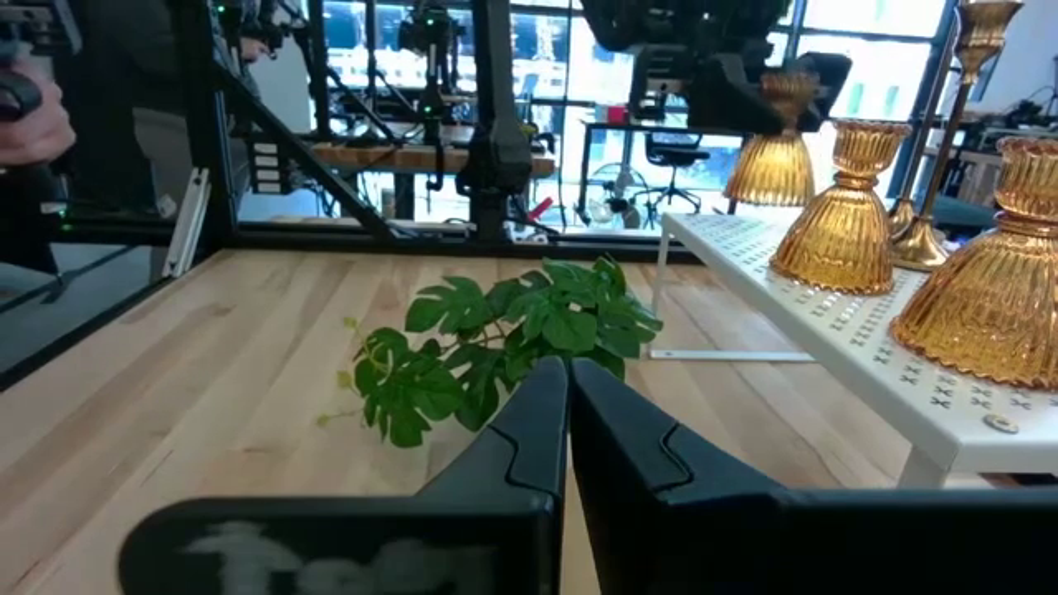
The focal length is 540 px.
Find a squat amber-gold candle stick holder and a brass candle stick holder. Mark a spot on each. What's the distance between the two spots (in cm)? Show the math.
Squat amber-gold candle stick holder: at (979, 319), depth ≈ 21.4 cm
Brass candle stick holder: at (832, 255), depth ≈ 30.1 cm
Offset in the image plane ≈ 3.4 cm
Depth offset = 30.1 - 21.4 = 8.7 cm
Total distance = √(offset in the image plane² + depth offset²) = √(3.4² + 8.7²) = 9.3 cm
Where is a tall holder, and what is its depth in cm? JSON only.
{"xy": [919, 255], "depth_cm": 34.8}
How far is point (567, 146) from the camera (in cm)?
328.5
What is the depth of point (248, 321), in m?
0.526
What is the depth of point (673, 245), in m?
0.777
